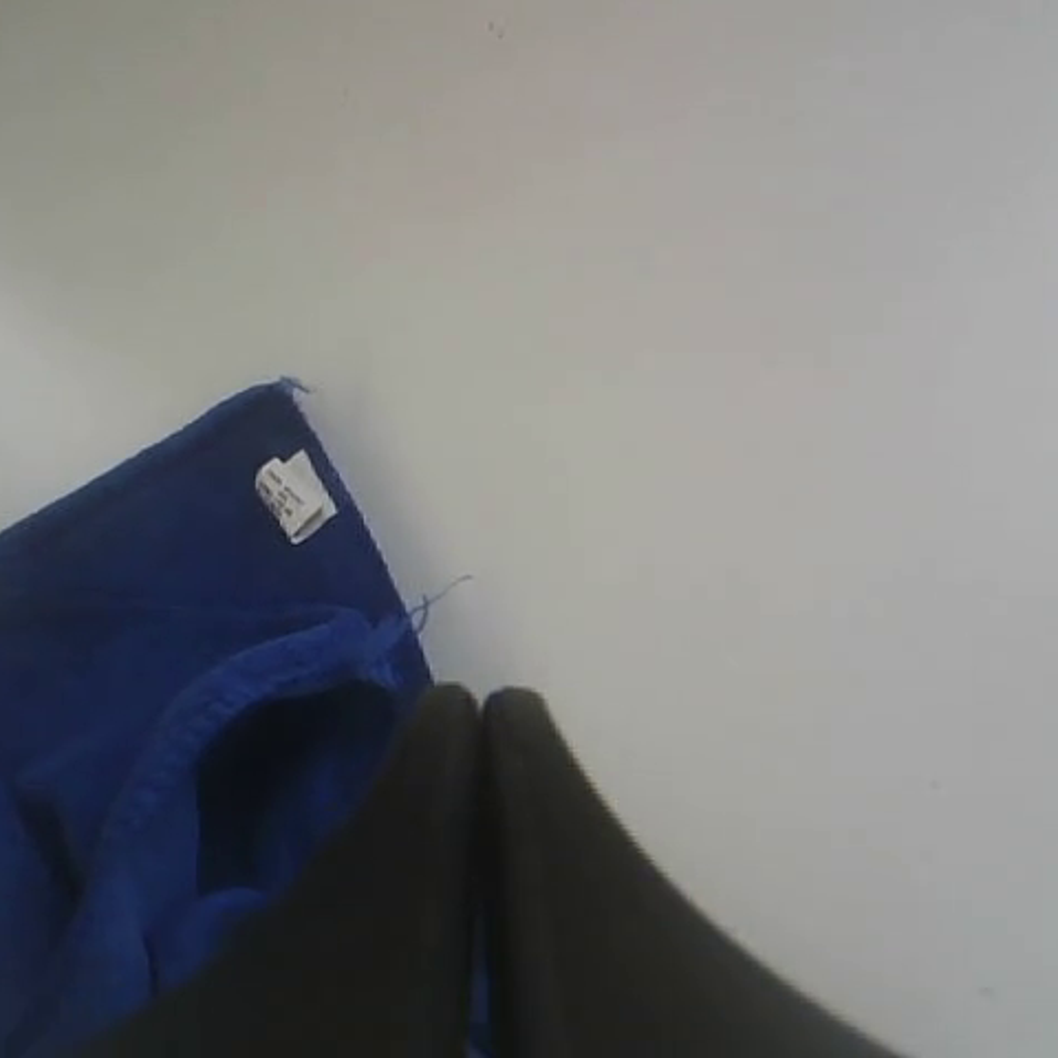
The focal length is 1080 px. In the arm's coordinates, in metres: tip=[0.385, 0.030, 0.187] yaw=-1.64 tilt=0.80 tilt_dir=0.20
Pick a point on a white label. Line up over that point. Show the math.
White label: pixel (296, 494)
Going straight down, the gripper lands at: (641, 881)
Error right in the picture ≈ -0.098 m
Error up in the picture ≈ 0.111 m
Picture right, in the arm's axes = (cos(yaw), sin(yaw)) = (cos(-1.64), sin(-1.64)) = (-0.069, -0.998)
Picture up, in the arm's axes = (-sin(yaw), cos(yaw)) = (0.998, -0.069)
Move = error right × picture right + error up × picture up = -0.098 × (-0.069, -0.998) + 0.111 × (0.998, -0.069) = (0.118, 0.090) m
Goal = tip + move = (0.385, 0.030) + (0.118, 0.090) = (0.503, 0.120) m
Distance to move = √(0.118² + 0.090²) = 0.148 m
Lined up before moving (within 0.02 m)? 0.148 ≥ 0.02, so no
